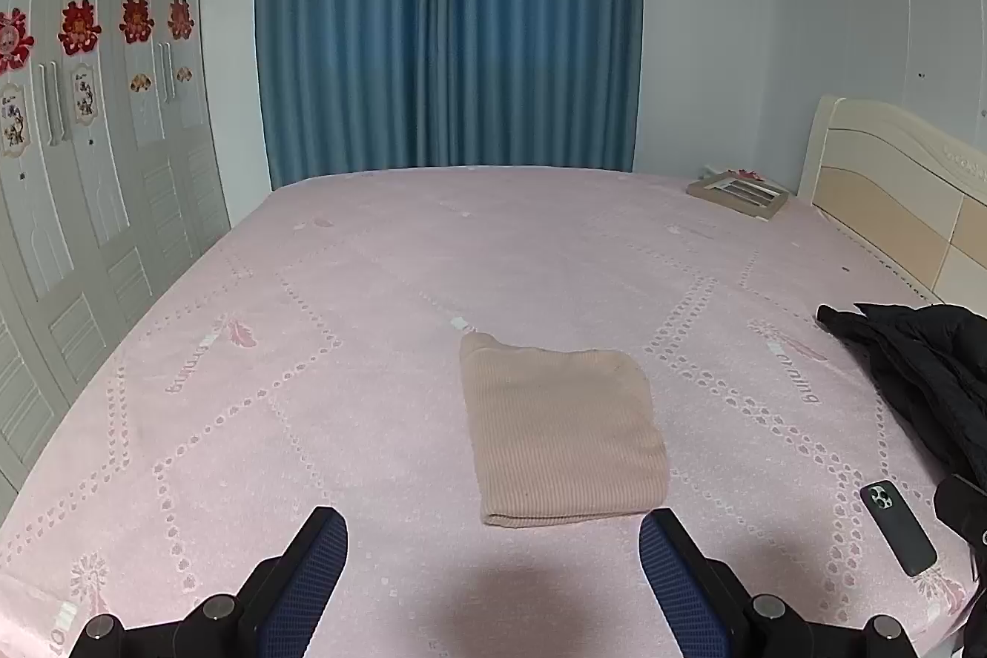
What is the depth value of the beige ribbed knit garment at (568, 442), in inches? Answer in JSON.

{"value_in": 18}

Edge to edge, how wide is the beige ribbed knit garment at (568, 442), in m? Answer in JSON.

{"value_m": 0.20}

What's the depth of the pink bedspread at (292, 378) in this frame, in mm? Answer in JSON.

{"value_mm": 613}

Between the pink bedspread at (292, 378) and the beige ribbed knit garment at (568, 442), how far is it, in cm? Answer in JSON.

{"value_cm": 40}

